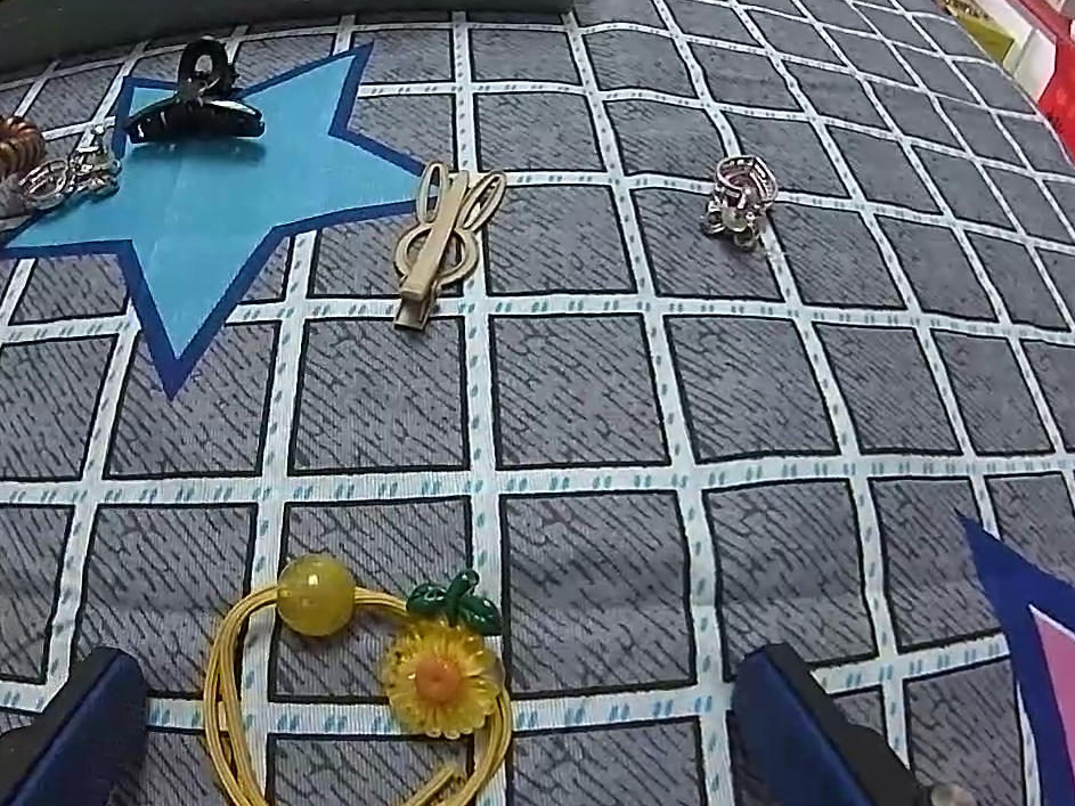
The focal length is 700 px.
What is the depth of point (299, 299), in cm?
15.0
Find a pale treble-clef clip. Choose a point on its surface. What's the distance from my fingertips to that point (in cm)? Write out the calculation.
Where the fingertips would meet: at (443, 649), depth ≈ 12.9 cm
Pale treble-clef clip: at (445, 237), depth ≈ 15.4 cm
Ahead = object depth - fingertip depth = 15.4 - 12.9 = 2.5 cm
Right of the fingertips ≈ 0.1 cm
Down from the fingertips ≈ -8.6 cm
Straight-line distance = sqrt(ahead^2 + right^2 + down^2) = sqrt(2.5^2 + 0.1^2 + (-8.6)^2) = 9.0 cm
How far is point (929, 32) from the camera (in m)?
0.239
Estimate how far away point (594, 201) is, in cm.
16.4
